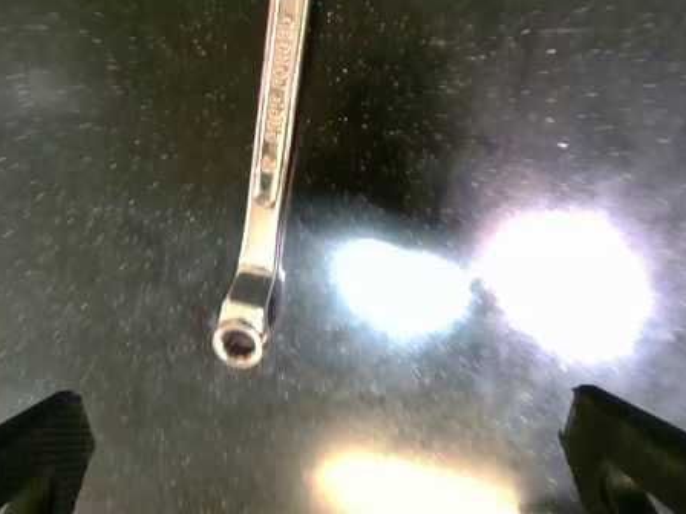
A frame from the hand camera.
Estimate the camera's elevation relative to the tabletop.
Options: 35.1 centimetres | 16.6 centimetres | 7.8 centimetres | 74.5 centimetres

16.6 centimetres

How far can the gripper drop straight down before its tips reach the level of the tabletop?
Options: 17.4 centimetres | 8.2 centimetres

8.2 centimetres

